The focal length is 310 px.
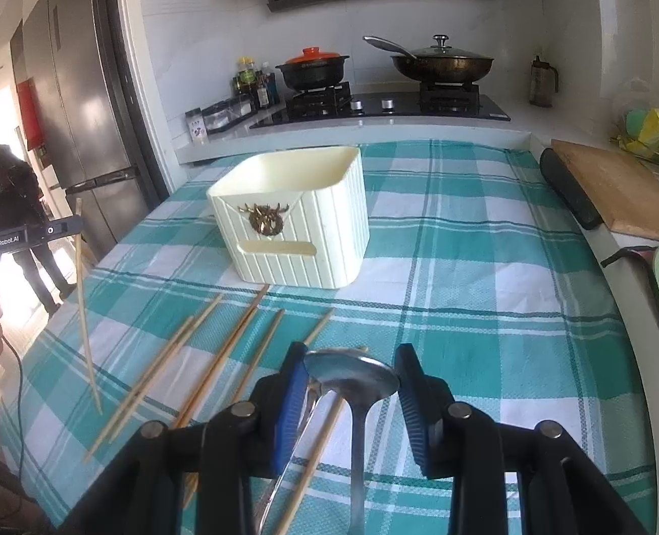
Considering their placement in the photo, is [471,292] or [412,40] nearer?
[471,292]

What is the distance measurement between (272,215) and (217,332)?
0.145 metres

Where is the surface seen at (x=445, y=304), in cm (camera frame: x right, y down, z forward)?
(12.0, 3.8, 30.6)

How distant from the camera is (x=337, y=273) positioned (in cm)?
33.9

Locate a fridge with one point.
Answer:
(77, 95)

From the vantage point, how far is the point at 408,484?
0.179 m

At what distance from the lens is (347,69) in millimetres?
1084

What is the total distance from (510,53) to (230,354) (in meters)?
1.301

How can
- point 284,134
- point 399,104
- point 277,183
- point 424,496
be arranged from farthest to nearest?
point 399,104
point 284,134
point 277,183
point 424,496

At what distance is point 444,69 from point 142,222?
86.2 centimetres

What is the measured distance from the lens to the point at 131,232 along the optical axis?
58.8 centimetres

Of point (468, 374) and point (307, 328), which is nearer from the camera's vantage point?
point (468, 374)

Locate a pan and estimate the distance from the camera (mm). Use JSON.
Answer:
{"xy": [443, 62], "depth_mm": 659}

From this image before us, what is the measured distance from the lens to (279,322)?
32.7 cm

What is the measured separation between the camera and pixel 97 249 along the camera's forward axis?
1.408 m

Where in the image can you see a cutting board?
(617, 194)

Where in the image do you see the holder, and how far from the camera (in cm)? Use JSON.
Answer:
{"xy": [299, 216], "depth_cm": 29.7}

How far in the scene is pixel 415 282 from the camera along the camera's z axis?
0.337 metres

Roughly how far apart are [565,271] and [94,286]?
74.4 centimetres

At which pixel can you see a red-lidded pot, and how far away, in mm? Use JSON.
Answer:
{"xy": [312, 67], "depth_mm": 825}

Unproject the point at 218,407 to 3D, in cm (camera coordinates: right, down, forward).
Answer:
(-10.5, 12.9, 25.6)

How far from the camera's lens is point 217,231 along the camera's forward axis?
1.661 ft

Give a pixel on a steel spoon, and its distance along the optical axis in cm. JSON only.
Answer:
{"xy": [355, 383], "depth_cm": 10.9}
